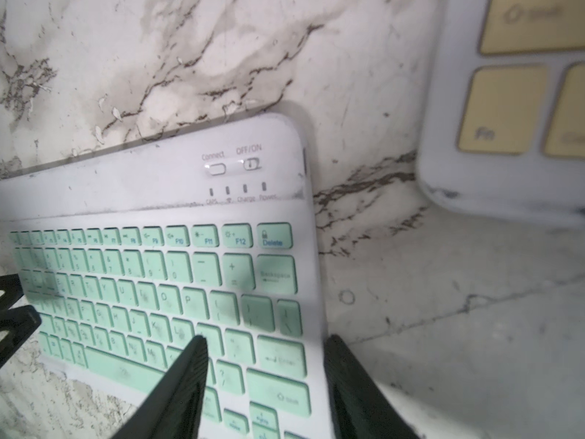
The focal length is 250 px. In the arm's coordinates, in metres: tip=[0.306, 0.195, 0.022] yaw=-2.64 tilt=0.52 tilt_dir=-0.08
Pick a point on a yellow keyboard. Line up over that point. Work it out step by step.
Yellow keyboard: at (523, 147)
Going straight down, the gripper lands at: (273, 344)
Offset right in the image ≈ 0.067 m
Offset up in the image ≈ 0.072 m
Image right, in the arm's axes = (cos(yaw), sin(yaw)) = (cos(-2.64), sin(-2.64)) = (-0.877, -0.481)
Image up, in the arm's axes = (-sin(yaw), cos(yaw)) = (0.481, -0.877)
Move = offset right × image right + offset up × image up = 0.067 × (-0.877, -0.481) + 0.072 × (0.481, -0.877) = (-0.024, -0.095) m
Target = tip + move = (0.306, 0.195) + (-0.024, -0.095) = (0.282, 0.100) m
Distance to move = √((-0.024)² + (-0.095)²) = 0.098 m
Lined up before moving (within 0.02 m)? 0.098 ≥ 0.02, so no
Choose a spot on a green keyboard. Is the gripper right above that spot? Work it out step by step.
Green keyboard: at (130, 288)
Going straight down, the gripper lands at: (273, 344)
Offset right in the image ≈ -0.085 m
Offset up in the image ≈ 0.005 m
Image right, in the arm's axes = (cos(yaw), sin(yaw)) = (cos(-2.64), sin(-2.64)) = (-0.877, -0.481)
Image up, in the arm's axes = (-sin(yaw), cos(yaw)) = (0.481, -0.877)
Move = offset right × image right + offset up × image up = -0.085 × (-0.877, -0.481) + 0.005 × (0.481, -0.877) = (0.077, 0.037) m
Target = tip + move = (0.306, 0.195) + (0.077, 0.037) = (0.383, 0.232) m
Distance to move = √(0.077² + 0.037²) = 0.085 m
Lined up (within 0.02 m)? 0.085 ≥ 0.02, so no
